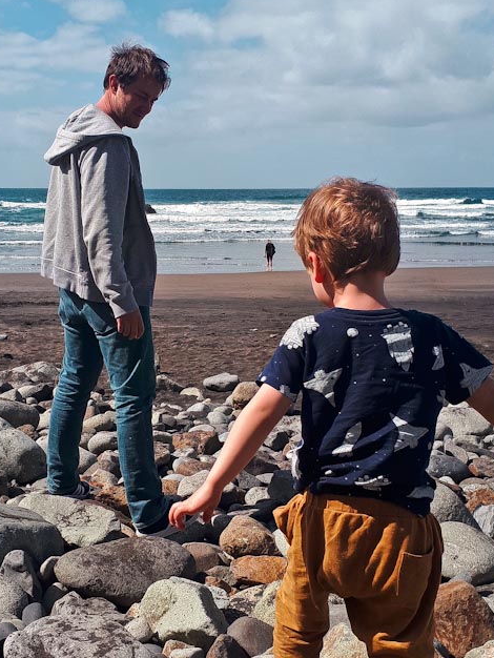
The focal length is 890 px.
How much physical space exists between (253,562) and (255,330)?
22.3 feet

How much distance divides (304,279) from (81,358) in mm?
13471

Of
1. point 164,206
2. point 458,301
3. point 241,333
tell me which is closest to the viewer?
point 241,333

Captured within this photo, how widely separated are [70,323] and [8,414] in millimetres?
2090

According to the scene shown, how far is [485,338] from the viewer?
9777 mm

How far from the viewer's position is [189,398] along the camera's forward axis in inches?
269

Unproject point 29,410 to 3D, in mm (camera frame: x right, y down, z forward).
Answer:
(-1439, 540, 5829)

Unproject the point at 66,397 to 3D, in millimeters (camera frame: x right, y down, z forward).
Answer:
(-816, 312, 3990)

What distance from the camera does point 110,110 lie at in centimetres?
364

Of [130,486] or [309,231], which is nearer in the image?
[309,231]

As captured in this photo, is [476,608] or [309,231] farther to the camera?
[476,608]

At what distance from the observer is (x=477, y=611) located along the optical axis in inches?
109

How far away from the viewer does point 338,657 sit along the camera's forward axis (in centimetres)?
256

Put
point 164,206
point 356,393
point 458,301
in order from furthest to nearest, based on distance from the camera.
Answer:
point 164,206 → point 458,301 → point 356,393

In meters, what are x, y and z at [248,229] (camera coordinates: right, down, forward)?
(0.06, -4.21, 37.68)

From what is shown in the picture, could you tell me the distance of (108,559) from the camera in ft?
10.6

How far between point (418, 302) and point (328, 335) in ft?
38.7

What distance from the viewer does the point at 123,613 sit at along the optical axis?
3.14m

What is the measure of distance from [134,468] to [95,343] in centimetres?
59

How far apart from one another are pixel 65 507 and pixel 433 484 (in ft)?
6.78

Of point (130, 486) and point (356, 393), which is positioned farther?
point (130, 486)

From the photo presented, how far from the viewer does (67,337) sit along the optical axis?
3.95 metres

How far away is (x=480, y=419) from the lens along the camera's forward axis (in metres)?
5.95
